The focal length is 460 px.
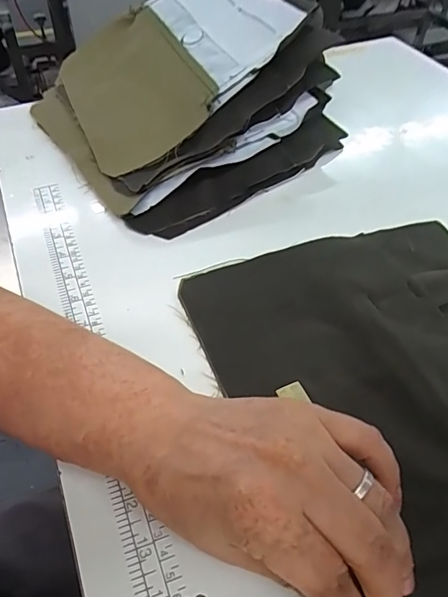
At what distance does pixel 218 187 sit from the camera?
40.4 centimetres

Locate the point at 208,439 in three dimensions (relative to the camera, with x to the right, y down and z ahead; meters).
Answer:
(-0.007, 0.062, 0.197)

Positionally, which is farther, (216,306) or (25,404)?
(216,306)

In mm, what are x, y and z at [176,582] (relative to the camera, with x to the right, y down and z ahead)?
(-22, 134, 205)

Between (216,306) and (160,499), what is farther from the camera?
(216,306)

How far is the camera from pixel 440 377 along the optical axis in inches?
11.01

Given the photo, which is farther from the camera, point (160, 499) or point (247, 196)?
point (247, 196)

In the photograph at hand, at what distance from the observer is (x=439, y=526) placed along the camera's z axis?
0.224m

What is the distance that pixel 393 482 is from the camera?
205 mm

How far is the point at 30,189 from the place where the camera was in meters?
0.422

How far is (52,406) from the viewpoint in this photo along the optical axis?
0.213 metres

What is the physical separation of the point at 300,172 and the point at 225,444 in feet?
1.023

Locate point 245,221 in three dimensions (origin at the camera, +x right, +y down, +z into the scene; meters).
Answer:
(0.018, -0.063, 0.395)

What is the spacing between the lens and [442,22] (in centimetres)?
245.4

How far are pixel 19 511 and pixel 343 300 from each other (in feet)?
1.075

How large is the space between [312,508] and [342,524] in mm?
12

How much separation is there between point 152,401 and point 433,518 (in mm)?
151

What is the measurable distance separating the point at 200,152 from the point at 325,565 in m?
0.331

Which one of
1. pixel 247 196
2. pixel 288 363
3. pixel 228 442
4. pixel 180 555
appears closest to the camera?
pixel 228 442

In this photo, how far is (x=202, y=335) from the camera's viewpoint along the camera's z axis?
0.308 metres

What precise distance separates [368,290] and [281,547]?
20.9 centimetres

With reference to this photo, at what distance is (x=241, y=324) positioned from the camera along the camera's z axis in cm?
30.9

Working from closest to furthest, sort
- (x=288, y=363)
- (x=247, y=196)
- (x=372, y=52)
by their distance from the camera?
(x=288, y=363)
(x=247, y=196)
(x=372, y=52)
